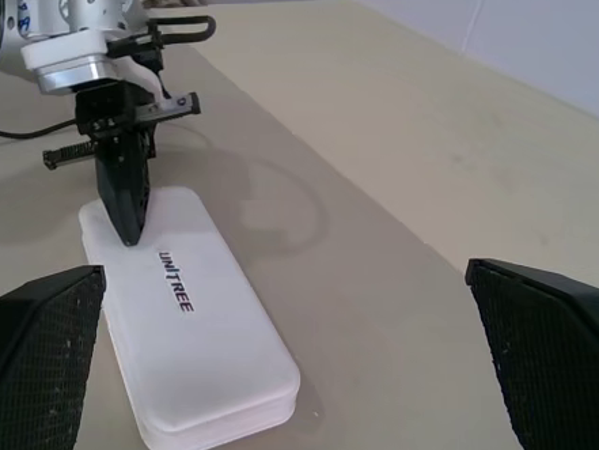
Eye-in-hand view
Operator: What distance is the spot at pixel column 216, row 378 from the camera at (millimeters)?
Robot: 271 millimeters
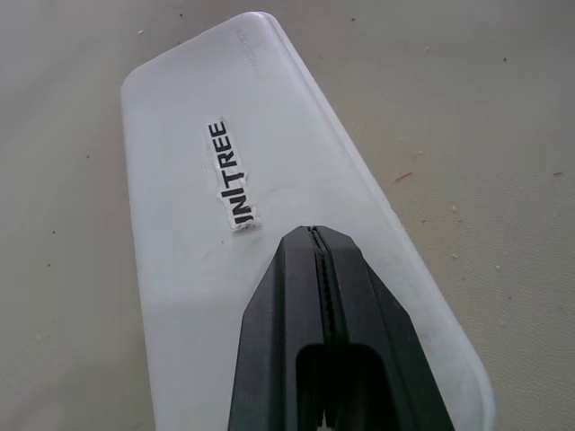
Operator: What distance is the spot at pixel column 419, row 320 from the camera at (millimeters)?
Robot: 86 millimeters
